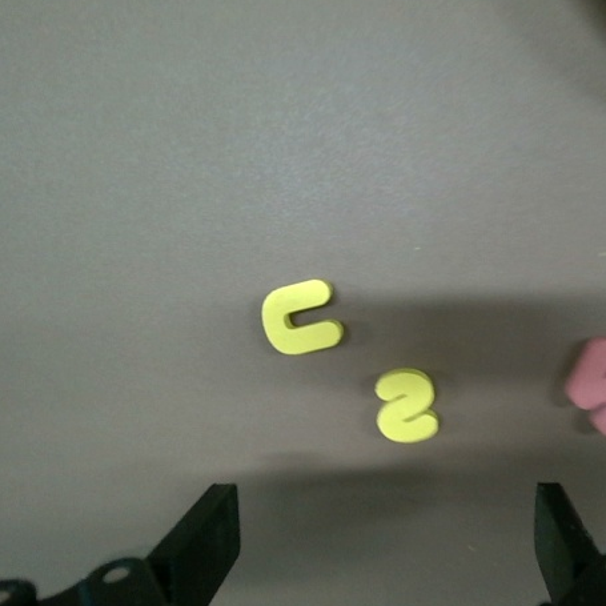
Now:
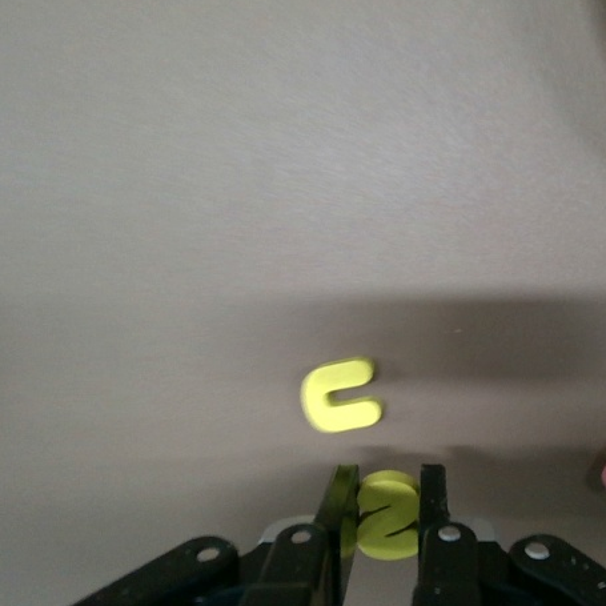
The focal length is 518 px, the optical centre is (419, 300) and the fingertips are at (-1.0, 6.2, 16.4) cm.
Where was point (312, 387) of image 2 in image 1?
[271, 309]
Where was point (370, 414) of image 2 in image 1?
[332, 335]
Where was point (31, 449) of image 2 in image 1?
out of view
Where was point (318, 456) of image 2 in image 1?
[282, 380]
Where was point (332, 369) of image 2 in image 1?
[290, 290]
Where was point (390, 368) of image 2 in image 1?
[349, 288]
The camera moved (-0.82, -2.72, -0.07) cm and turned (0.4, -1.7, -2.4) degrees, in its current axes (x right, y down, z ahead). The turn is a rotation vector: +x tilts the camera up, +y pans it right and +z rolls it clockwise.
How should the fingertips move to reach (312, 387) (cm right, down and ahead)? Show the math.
Same point in image 1: (271, 309)
Lens distortion: small
Without the rotation = (271, 309) rotated by (-0.4, 1.7, 2.4) degrees = (287, 307)
Parallax in y = 307 - 387 = -80 px
Pixels from centre = 307 - 300 = 7 px
Depth = (focal length × move down - pixels from centre × move ahead) / parallax = (518 × (-2.72) - 7 × (-0.07)) / (-80) = (-1408.96 - (-0.49)) / (-80) = -1408.47 / (-80) = 17.6 cm
Right of the camera = (x - centre x) × depth / focal length = (312 - 419) × 17.6 / 518 = -3.6 cm
Down from the camera = (y - centre y) × depth / focal length = (387 - 300) × 17.6 / 518 = 3.0 cm
From the fingertips = (right, down, depth) - fingertips = (-3.6, 3.0, 17.6) - (-1.0, 6.2, 16.4) = (-2.6, -3.2, 1.2) cm
Is that point where the fingertips would close? no
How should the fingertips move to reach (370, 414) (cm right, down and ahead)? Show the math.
Same point in image 1: (332, 335)
Lens distortion: small
Without the rotation = (332, 335) rotated by (-0.4, 1.7, 2.4) degrees = (346, 335)
Parallax in y = 335 - 414 = -79 px
Pixels from centre = 335 - 300 = 35 px
Depth = (focal length × move down - pixels from centre × move ahead) / parallax = (518 × (-2.72) - 35 × (-0.07)) / (-79) = (-1408.96 - (-2.45)) / (-79) = -1406.51 / (-79) = 17.8 cm
Right of the camera = (x - centre x) × depth / focal length = (370 - 419) × 17.8 / 518 = -1.7 cm
Down from the camera = (y - centre y) × depth / focal length = (414 - 300) × 17.8 / 518 = 3.9 cm
From the fingertips = (right, down, depth) - fingertips = (-1.7, 3.9, 17.8) - (-1.0, 6.2, 16.4) = (-0.7, -2.3, 1.4) cm
Is that point where the fingertips would close? no
